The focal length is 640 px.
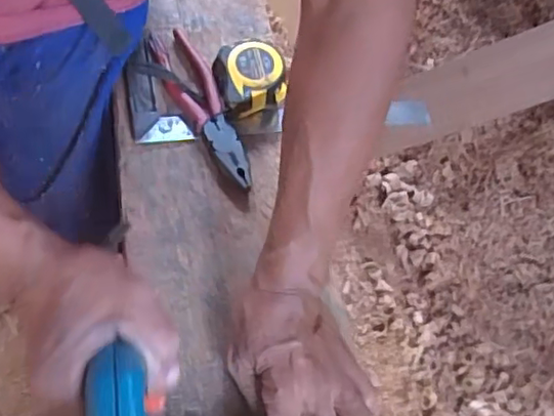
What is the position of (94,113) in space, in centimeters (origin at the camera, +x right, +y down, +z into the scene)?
(-18.4, -9.6, 62.3)

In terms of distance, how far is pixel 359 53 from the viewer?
0.406m

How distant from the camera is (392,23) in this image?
39.6 centimetres

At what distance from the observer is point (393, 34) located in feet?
1.311

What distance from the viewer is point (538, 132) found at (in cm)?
95.6

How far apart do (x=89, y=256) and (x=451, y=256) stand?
0.715 metres

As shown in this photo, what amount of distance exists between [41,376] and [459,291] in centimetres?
72.7

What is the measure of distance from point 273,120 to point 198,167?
0.315 ft

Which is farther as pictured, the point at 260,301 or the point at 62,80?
the point at 62,80

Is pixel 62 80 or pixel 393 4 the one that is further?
pixel 62 80

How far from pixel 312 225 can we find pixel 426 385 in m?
0.515

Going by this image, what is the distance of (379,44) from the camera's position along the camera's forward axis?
402 millimetres

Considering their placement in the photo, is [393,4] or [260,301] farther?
[260,301]

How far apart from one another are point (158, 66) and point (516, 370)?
0.649 m

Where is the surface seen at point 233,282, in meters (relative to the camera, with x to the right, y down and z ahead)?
(-0.038, 0.063, 0.546)

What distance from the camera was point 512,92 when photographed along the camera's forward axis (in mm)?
801

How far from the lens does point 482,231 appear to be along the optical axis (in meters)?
0.963

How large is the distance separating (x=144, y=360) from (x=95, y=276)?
55mm

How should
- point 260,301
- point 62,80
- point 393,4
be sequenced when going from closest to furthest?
1. point 393,4
2. point 260,301
3. point 62,80

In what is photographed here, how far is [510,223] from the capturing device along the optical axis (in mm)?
942

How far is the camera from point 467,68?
82.0cm

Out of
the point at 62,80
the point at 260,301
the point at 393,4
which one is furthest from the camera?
the point at 62,80

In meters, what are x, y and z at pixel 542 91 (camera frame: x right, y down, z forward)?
(0.320, -0.143, 0.787)
